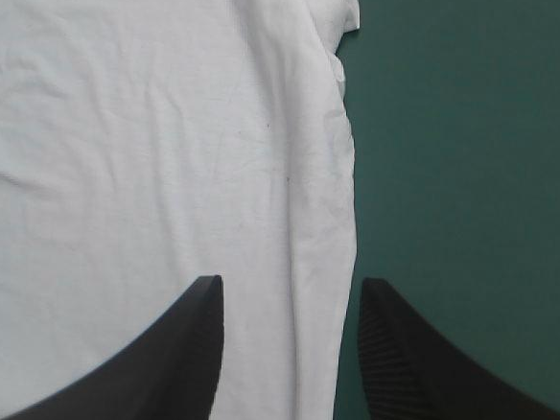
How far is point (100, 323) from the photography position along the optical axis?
1.278ft

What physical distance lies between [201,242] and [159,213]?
4.7cm

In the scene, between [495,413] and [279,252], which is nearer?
[495,413]

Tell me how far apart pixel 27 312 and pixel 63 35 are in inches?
10.15

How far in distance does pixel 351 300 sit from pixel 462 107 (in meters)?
0.18

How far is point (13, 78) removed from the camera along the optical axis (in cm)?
45.2

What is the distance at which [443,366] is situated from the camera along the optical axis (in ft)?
0.27

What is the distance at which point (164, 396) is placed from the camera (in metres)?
0.07

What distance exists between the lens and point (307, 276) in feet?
1.24

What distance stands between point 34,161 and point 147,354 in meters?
0.40

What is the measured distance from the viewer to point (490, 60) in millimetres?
398

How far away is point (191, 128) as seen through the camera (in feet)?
1.36

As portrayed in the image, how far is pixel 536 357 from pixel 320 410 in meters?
0.16

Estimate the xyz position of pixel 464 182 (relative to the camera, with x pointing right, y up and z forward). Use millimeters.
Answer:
(148, 22, 379)

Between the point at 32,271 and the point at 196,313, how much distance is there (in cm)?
36.5

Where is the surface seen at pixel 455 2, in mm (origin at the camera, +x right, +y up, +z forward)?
(155, 185, 414)

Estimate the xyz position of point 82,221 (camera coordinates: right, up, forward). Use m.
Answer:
(-0.169, -0.009, 0.412)

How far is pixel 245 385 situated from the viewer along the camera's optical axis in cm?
36.9

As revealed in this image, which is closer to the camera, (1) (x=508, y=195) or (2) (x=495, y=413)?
(2) (x=495, y=413)

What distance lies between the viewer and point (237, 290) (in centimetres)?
37.7
